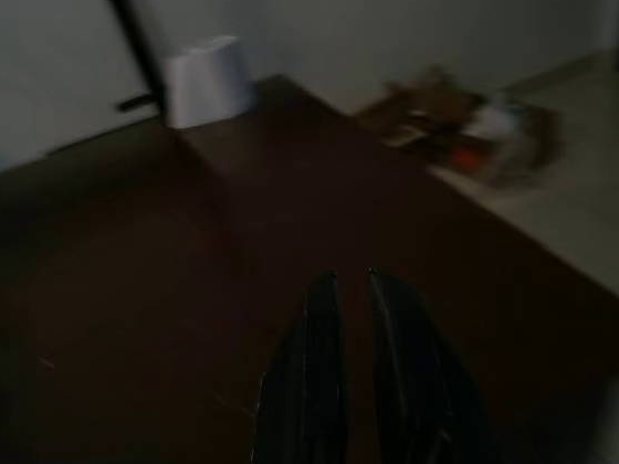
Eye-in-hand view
the surface at (x=293, y=215) camera range: 13.6 inches.
lens-to-surface at (x=551, y=364) distance: 7.8 inches.
camera-to-surface at (x=534, y=308) distance: 8.8 inches.
the surface at (x=373, y=169) behind the surface at (x=326, y=429) (depth): 12.4 inches.
depth to the surface at (x=217, y=77): 22.4 inches.
straight-line distance the surface at (x=551, y=364) to the surface at (x=199, y=155): 16.2 inches.
the surface at (x=199, y=155) depth (from camera): 19.9 inches.
